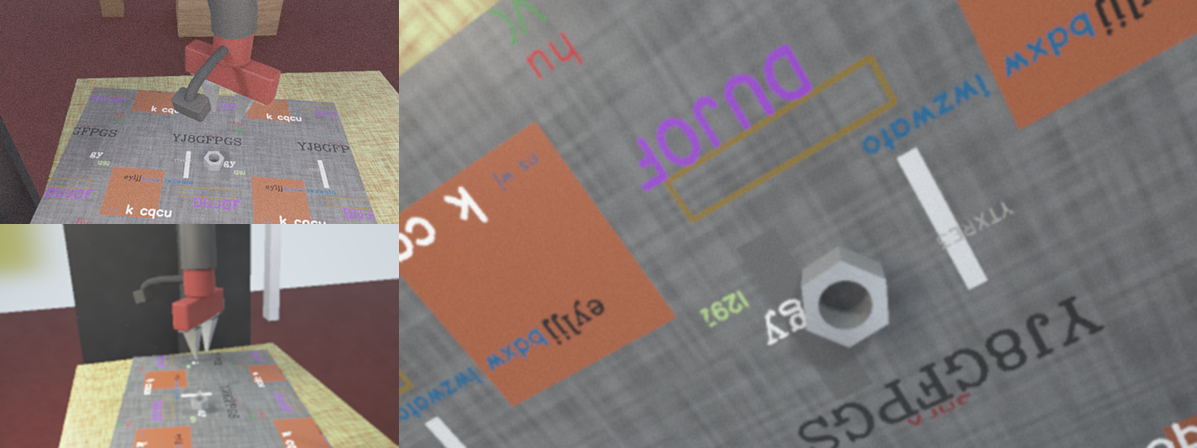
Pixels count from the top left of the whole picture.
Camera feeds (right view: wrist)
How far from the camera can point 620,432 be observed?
251 mm

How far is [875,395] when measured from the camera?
0.243m

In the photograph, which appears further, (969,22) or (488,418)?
(488,418)

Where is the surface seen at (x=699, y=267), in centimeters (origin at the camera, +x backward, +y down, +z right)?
(-22.5, 1.8, -4.1)

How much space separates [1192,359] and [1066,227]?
0.083 m

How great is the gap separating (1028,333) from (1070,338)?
18 mm

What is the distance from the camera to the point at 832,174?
212mm

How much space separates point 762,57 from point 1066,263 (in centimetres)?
14.5

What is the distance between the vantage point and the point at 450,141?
21.0 cm

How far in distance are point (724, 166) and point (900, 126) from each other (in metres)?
0.069

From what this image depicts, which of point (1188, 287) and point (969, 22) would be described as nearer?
point (969, 22)

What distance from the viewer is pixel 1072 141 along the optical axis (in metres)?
0.207

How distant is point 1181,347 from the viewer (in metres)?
0.233

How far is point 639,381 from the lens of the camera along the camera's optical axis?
242 millimetres

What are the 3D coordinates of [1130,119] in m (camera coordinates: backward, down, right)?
(-0.204, -0.038, 0.122)

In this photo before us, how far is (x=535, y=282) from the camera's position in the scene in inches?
8.99

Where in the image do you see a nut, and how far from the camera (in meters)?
[856,316], 0.221 meters
